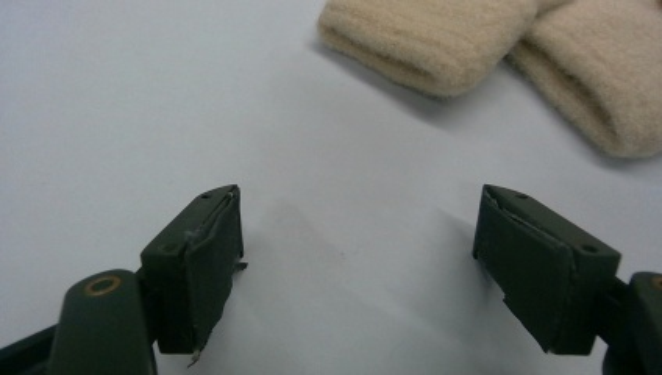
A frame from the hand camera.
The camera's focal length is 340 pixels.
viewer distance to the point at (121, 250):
106 mm.
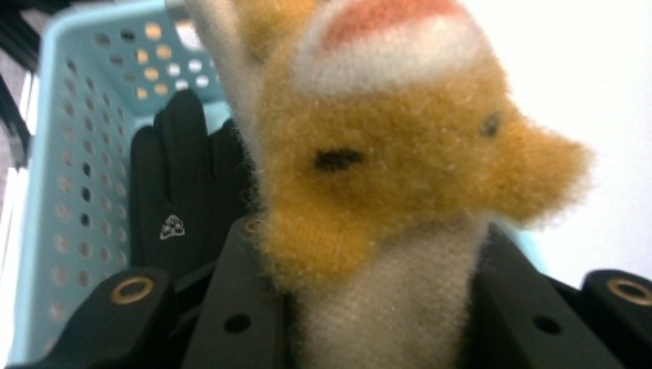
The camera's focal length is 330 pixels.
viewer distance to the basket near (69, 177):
167 mm.
